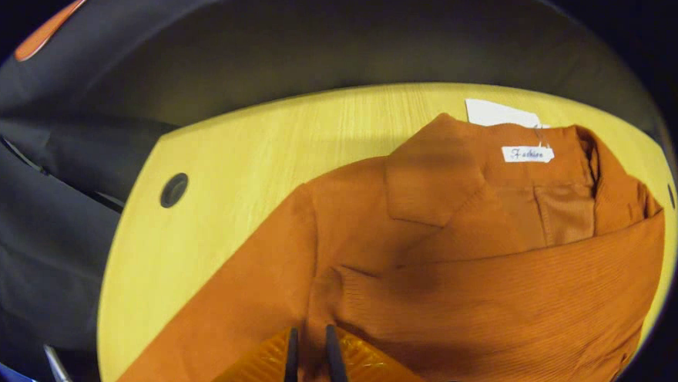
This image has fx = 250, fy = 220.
The spot at pixel (431, 146) lies at roughly 18.8 cm from the camera.
The spot at pixel (284, 316) lies at roughly 15.0 cm from the camera.
The spot at pixel (358, 207) lies at roughly 18.9 cm from the camera.
The spot at pixel (318, 189) lies at roughly 20.3 cm from the camera.
The spot at pixel (163, 303) lies at roughly 18.7 cm from the camera.
The spot at pixel (301, 202) lies at roughly 19.9 cm from the camera.
The distance between the lens and the spot at pixel (307, 65) is 25.4 cm.
